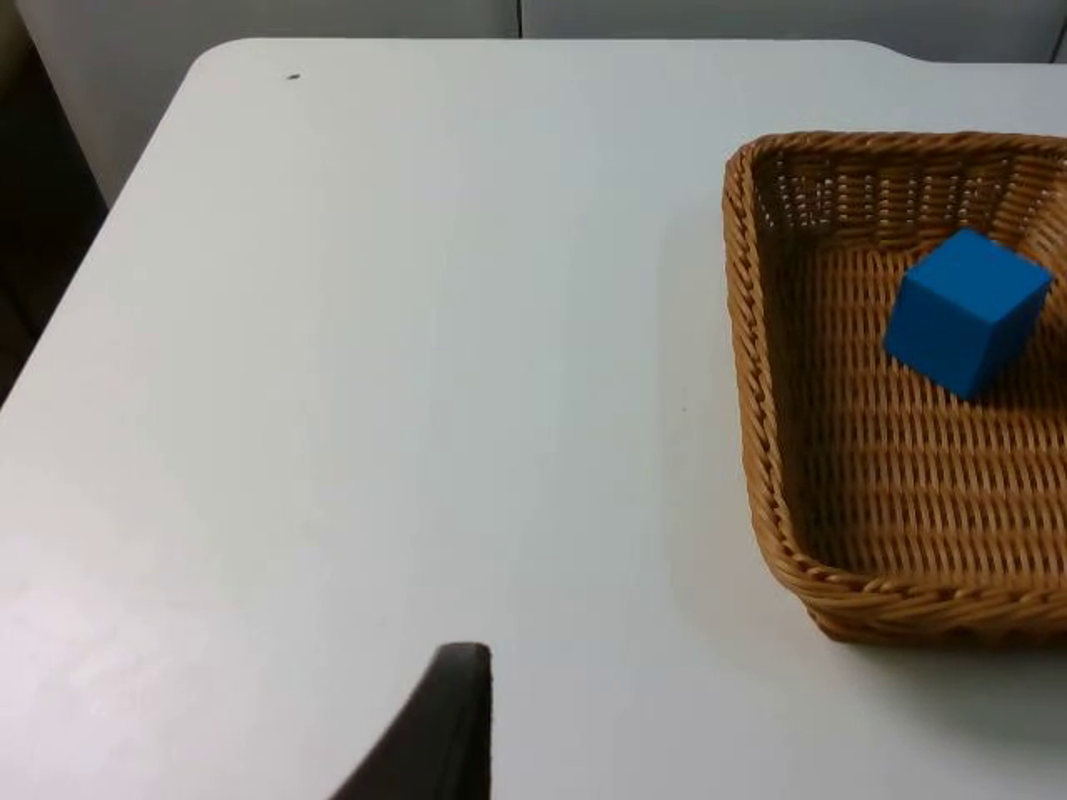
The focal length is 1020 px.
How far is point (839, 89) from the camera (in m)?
0.709
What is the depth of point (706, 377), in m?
0.539
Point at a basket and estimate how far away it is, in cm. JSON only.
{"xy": [759, 400], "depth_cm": 44.6}
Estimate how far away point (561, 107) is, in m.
0.712
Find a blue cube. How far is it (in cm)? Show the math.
Position in the image: (967, 312)
Edge pixels: (929, 377), (999, 245)
Apparent size = sqrt((999 - 929)^2 + (377 - 245)^2) = 149 px
True size: about 7.1 cm
Depth = focal length * true size / apparent size = 1020 * 7.1 / 149 = 48.6 cm
